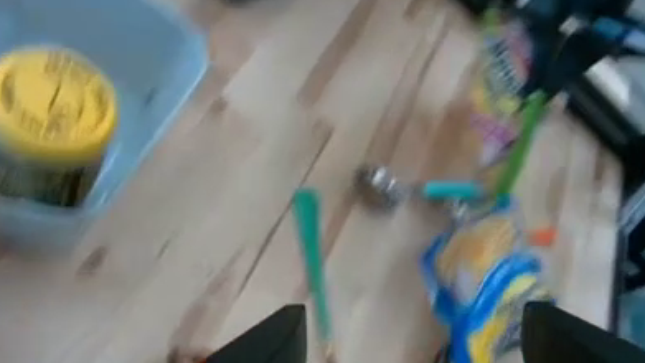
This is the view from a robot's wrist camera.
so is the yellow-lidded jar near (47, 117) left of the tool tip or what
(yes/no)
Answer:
yes
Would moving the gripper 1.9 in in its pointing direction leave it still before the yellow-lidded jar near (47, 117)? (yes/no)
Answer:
yes
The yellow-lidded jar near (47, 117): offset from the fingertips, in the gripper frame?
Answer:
5.5 in to the left, 1.0 in up, 4.6 in forward
